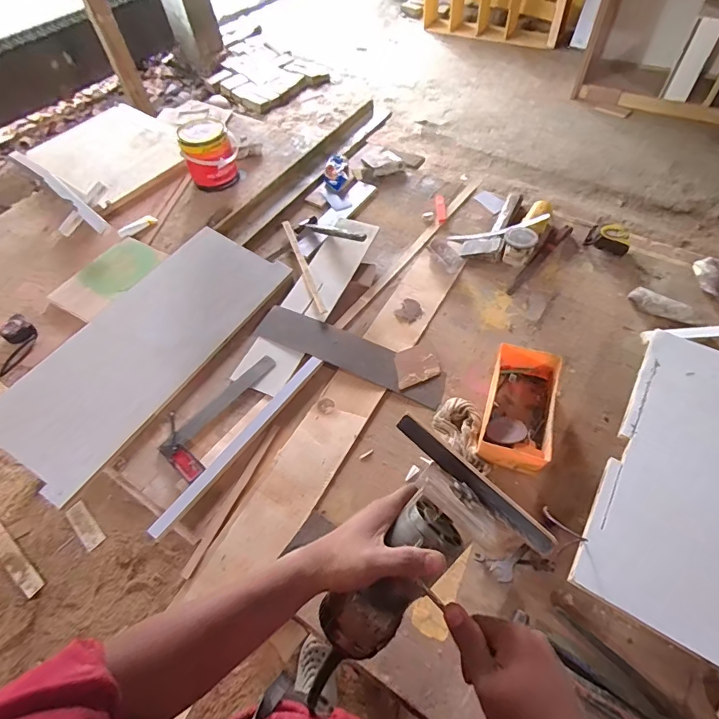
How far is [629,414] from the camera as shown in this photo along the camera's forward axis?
810 millimetres

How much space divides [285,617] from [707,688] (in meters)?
0.645

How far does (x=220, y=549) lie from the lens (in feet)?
2.516

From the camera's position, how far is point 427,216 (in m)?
1.264

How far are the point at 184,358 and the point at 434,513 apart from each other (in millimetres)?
753

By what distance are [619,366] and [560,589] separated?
0.497 metres

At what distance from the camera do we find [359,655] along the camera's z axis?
1.421ft

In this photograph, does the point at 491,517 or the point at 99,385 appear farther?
the point at 99,385

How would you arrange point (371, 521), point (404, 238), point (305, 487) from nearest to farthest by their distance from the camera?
1. point (371, 521)
2. point (305, 487)
3. point (404, 238)

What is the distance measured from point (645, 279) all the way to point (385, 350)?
0.678m

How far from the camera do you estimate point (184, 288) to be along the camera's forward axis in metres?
1.092

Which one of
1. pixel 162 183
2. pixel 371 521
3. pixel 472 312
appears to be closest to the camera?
pixel 371 521

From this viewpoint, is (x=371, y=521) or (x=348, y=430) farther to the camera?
(x=348, y=430)

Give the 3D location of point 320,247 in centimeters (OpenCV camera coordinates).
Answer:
(-10.5, -30.3, 116.8)

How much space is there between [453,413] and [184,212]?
1040mm

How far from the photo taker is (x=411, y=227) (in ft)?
4.088

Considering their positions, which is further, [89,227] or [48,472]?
[89,227]

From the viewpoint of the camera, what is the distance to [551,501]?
0.783 meters

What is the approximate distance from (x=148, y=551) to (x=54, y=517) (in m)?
0.400

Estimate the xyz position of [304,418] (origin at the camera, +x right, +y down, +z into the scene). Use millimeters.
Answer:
(-117, 125, 911)

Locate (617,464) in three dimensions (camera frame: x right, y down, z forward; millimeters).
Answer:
(450, 183, 752)

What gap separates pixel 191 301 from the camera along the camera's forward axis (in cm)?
107.4

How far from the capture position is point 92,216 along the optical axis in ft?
4.056
